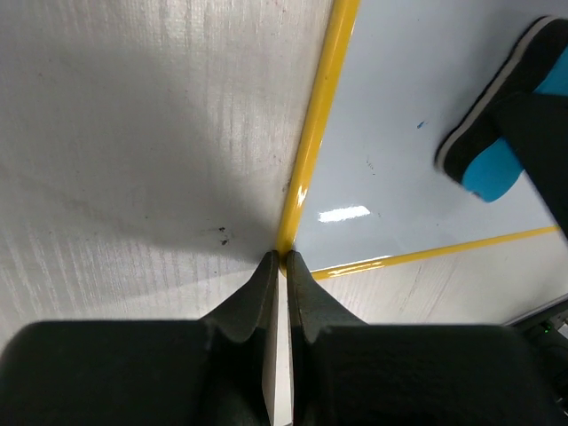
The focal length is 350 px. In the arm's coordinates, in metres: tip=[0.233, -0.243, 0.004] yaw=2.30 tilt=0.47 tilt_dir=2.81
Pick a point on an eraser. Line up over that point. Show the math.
Eraser: at (493, 171)
Spot straight below the gripper: (265, 255)
Error right in the picture ≈ 0.100 m
Error up in the picture ≈ 0.031 m
Picture right, in the arm's axes = (cos(yaw), sin(yaw)) = (cos(2.30), sin(2.30)) = (-0.666, 0.746)
Picture up, in the arm's axes = (-sin(yaw), cos(yaw)) = (-0.746, -0.666)
Move = error right × picture right + error up × picture up = 0.100 × (-0.666, 0.746) + 0.031 × (-0.746, -0.666) = (-0.090, 0.054) m
Target = tip + move = (0.233, -0.243) + (-0.090, 0.054) = (0.143, -0.189) m
Length of the move = √((-0.090)² + 0.054²) = 0.105 m
Lined up before the move (within 0.02 m)? 0.105 ≥ 0.02, so no
